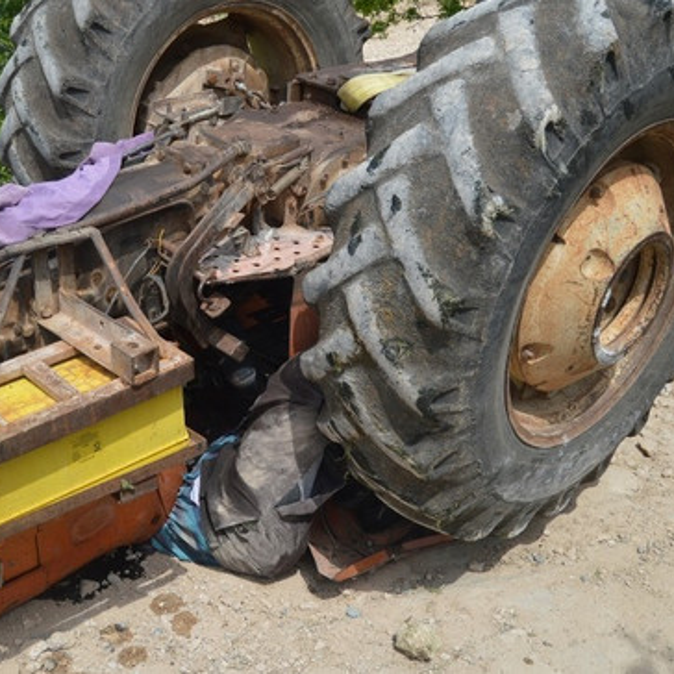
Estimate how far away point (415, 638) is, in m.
3.104
